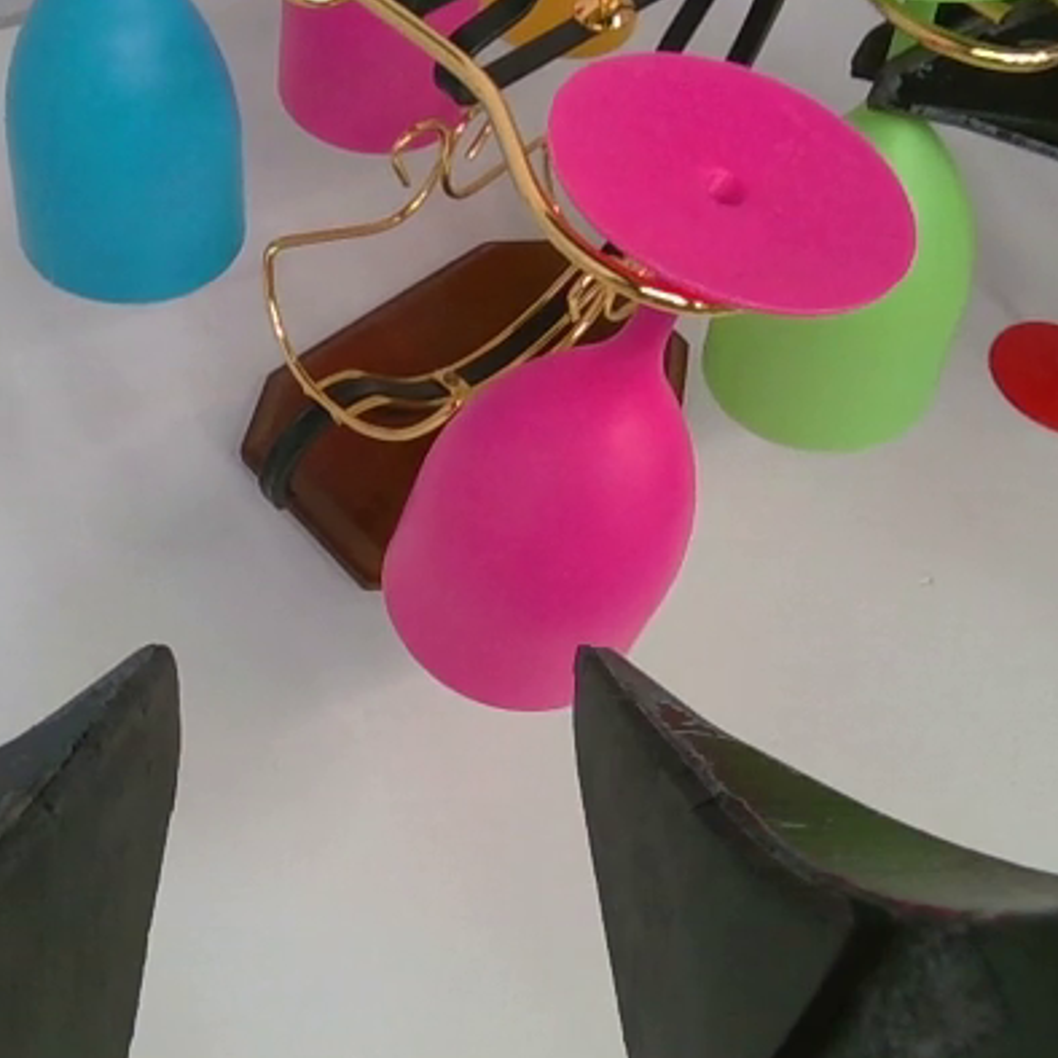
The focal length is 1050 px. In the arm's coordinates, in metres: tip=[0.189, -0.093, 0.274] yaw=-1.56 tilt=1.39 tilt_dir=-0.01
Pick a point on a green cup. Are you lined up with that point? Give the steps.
Green cup: pixel (844, 379)
Where the gripper would land if lowered straight down: (338, 948)
Offset right in the image ≈ 0.160 m
Offset up in the image ≈ 0.152 m
Image right, in the arm's axes = (cos(yaw), sin(yaw)) = (cos(-1.56), sin(-1.56)) = (0.011, -1.000)
Image up, in the arm's axes = (-sin(yaw), cos(yaw)) = (1.000, 0.011)
Move = offset right · image right + offset up · image up = 0.160 · (0.011, -1.000) + 0.152 · (1.000, 0.011) = (0.154, -0.158) m
Target = tip + move = (0.189, -0.093) + (0.154, -0.158) = (0.343, -0.251) m
Distance to move = √(0.154² + (-0.158)²) = 0.221 m
Lined up (within 0.02 m)? 0.221 ≥ 0.02, so no
